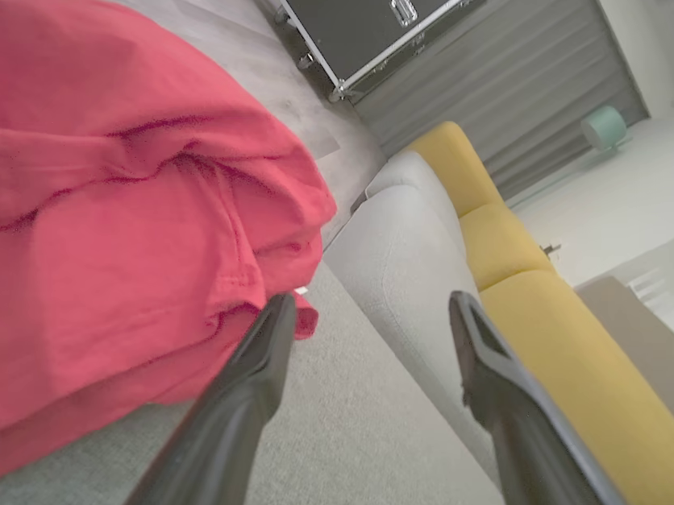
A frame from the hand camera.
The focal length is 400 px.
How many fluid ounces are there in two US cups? 16 fluid ounces
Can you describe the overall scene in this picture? A gripper with two dark grey fingers is held over a light grey upholstered seat in a room, and the view is tilted. A crumpled red cloth lies on the seat, with yellow upholstery to the right. Behind are a black case with metal edges, a grey curtain and pale walls.
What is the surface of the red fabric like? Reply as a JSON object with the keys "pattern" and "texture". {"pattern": "plain", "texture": "wrinkled"}
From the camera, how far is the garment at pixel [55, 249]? 5.3 inches
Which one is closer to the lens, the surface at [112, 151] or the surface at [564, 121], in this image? The surface at [112, 151]
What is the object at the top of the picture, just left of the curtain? A black case with metal edges
